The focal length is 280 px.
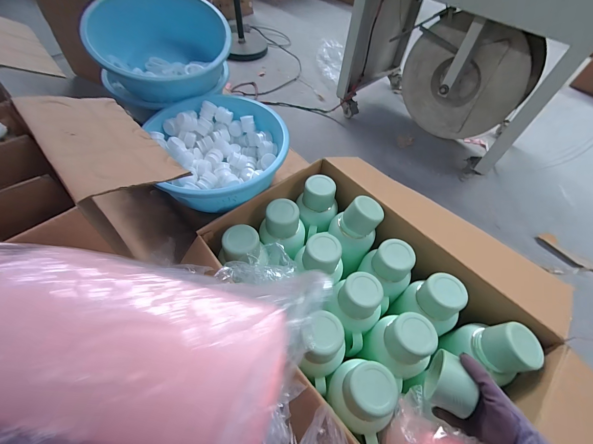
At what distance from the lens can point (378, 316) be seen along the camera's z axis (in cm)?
63.8

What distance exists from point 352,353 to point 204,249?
0.403 m

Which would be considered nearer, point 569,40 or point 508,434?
point 508,434

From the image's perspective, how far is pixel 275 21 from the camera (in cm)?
193.2

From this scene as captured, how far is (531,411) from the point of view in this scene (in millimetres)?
462

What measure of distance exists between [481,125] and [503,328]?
0.915m

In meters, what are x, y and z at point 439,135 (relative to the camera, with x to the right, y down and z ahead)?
(0.650, -0.396, 1.263)

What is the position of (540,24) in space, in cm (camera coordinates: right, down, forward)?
(66.9, -54.2, 75.8)

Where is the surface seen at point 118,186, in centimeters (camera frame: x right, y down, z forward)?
(-26.1, -5.3, 40.7)

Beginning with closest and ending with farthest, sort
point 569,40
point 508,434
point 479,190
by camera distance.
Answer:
point 508,434, point 569,40, point 479,190

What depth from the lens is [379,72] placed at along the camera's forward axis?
147.8cm

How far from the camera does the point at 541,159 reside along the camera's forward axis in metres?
1.279

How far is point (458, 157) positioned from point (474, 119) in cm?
18.9

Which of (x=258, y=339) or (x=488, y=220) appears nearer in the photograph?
(x=258, y=339)

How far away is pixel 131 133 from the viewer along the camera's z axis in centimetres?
53.0

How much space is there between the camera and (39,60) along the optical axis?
710 mm

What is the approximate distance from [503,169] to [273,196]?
111.2 centimetres

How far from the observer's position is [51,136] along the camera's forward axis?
44.8 cm

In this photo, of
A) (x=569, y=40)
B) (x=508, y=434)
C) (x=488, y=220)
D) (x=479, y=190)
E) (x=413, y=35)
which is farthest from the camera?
(x=413, y=35)

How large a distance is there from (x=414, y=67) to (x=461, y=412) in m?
1.206

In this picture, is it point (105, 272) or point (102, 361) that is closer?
point (102, 361)

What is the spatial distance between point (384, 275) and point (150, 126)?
0.673m

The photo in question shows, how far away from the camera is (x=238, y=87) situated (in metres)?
1.436
